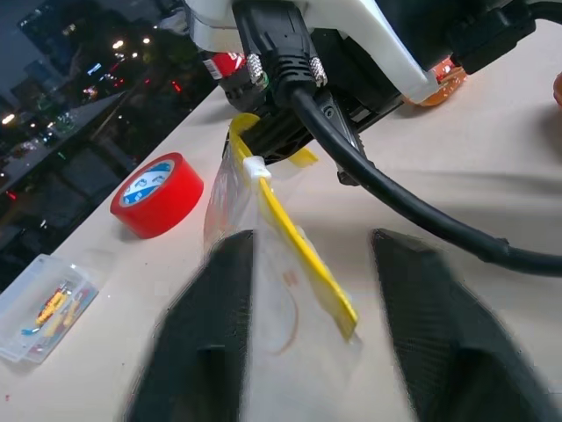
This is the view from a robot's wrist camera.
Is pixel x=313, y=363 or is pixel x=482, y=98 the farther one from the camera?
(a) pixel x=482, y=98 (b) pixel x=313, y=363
a
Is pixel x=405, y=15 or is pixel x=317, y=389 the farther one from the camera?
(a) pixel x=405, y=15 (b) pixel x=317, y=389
b
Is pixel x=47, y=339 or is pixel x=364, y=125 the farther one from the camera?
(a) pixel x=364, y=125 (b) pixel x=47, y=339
b
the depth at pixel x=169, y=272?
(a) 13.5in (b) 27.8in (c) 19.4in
a
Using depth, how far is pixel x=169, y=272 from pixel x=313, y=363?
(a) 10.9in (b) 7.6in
b
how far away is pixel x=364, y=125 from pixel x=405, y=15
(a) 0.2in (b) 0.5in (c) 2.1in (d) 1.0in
c
